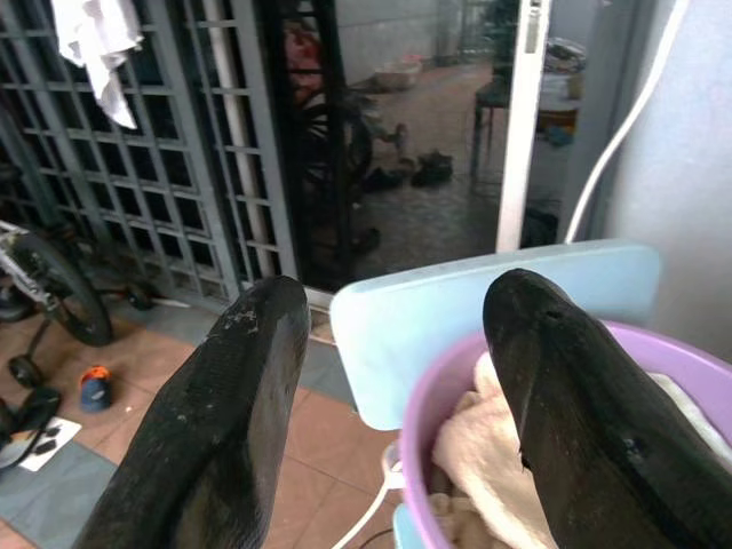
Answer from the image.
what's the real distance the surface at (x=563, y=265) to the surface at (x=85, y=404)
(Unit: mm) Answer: 1204 millimetres
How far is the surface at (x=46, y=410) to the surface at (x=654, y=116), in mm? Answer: 1454 millimetres
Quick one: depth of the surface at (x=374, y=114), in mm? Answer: 1012 millimetres
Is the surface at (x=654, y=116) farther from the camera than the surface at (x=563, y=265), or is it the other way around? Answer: the surface at (x=654, y=116)
